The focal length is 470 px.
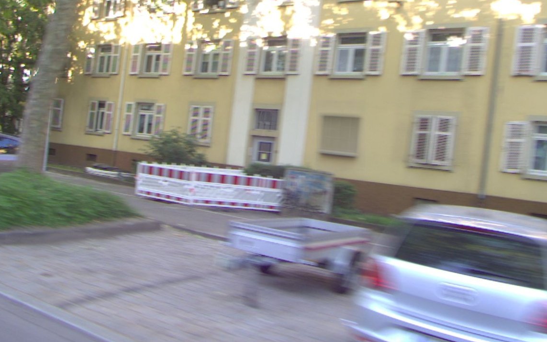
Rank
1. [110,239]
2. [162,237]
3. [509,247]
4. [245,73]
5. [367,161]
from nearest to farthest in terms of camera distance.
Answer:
1. [509,247]
2. [110,239]
3. [162,237]
4. [367,161]
5. [245,73]

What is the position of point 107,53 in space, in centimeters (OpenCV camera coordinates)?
(-880, -602, 2475)

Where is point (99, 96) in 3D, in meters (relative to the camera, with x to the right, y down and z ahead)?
(-9.21, -3.79, 24.63)

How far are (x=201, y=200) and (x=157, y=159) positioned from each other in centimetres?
627

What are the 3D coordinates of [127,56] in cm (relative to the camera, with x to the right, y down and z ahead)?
(-747, -560, 2373)

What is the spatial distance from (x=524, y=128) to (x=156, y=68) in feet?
53.2

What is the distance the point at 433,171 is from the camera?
53.6 feet

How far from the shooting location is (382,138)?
17237mm

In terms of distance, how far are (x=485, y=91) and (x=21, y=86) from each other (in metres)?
22.9

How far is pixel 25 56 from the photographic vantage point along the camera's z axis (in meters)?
24.0

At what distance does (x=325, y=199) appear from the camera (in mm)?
13651

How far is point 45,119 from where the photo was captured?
8912mm

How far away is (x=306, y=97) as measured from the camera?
61.5ft

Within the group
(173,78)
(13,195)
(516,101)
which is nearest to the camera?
(13,195)

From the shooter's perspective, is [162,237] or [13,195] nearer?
[13,195]

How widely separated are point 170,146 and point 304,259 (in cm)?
1312

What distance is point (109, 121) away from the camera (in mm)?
24065

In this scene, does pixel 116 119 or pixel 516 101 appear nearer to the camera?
pixel 516 101

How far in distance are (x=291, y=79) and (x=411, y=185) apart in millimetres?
6223

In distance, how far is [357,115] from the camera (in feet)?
58.1

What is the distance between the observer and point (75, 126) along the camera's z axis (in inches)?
1001

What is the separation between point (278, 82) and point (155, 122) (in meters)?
6.76

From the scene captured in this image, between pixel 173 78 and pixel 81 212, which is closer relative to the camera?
pixel 81 212
